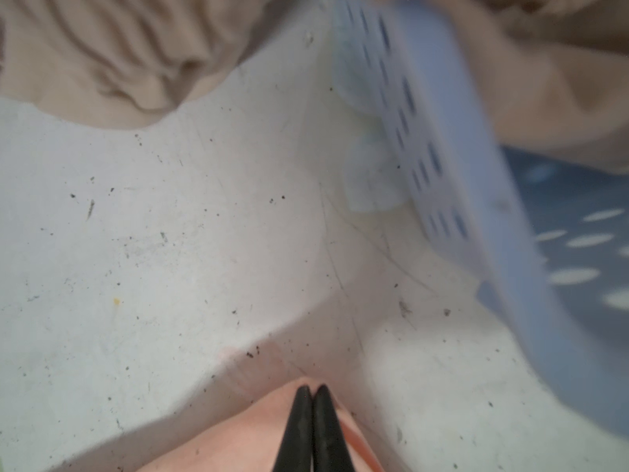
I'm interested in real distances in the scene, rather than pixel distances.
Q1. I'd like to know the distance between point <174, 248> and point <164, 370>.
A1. I'd say 2.5 in.

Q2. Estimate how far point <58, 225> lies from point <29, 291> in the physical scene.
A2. Just about 1.8 in.

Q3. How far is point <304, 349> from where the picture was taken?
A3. The depth is 4.9 in.

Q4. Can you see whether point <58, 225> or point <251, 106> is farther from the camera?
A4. The farther one is point <58, 225>.

